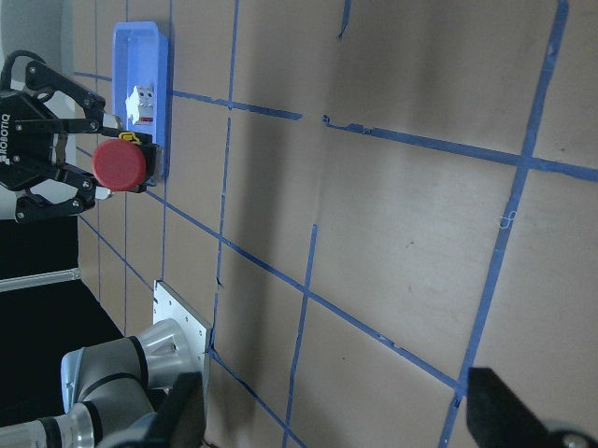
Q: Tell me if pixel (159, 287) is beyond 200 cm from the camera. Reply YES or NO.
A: NO
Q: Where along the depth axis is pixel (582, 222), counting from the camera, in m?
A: 0.349 m
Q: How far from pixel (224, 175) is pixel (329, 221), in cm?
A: 26.6 cm
